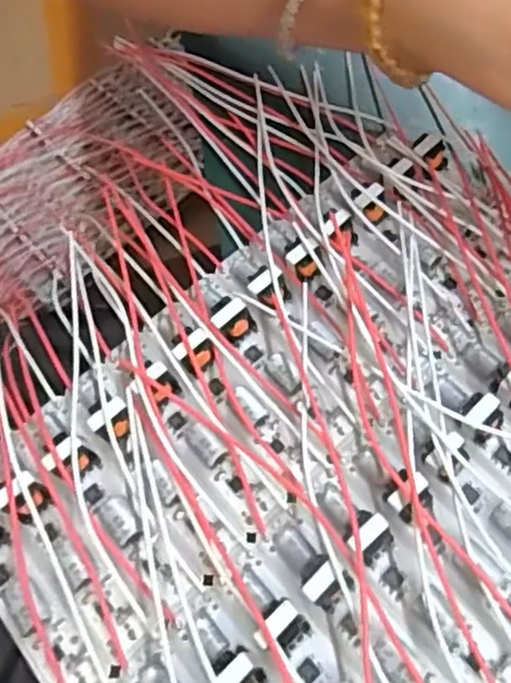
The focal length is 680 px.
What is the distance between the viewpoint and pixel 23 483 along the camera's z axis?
0.206 m

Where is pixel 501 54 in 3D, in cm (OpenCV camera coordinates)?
(6.3, -7.4, 15.9)

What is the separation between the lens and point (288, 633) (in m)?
0.173

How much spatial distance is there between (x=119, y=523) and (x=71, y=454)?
0.079 feet

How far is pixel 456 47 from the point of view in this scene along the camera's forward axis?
6.61 inches

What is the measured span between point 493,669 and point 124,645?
3.71 inches

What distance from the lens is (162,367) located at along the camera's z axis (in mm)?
212

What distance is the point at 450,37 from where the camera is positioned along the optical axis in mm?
166

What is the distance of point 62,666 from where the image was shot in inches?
7.65

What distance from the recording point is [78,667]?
7.64 inches

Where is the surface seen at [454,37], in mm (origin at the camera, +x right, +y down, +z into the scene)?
(53, -80, 166)

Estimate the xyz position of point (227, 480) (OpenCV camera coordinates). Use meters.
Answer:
(-0.006, 0.038, 0.206)

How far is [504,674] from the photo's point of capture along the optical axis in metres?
0.170

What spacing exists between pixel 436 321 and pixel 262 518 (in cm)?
7.8

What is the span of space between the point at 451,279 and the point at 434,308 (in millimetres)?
12

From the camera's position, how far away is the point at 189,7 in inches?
9.19
